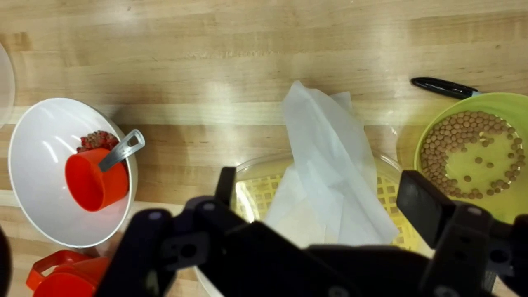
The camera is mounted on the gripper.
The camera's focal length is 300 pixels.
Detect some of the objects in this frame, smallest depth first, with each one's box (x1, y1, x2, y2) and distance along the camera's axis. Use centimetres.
- white paper towel: [265, 81, 398, 247], 24.3 cm
- metal spoon: [99, 129, 145, 172], 31.6 cm
- white bowl: [8, 98, 138, 248], 38.2 cm
- orange cup: [65, 148, 129, 212], 38.3 cm

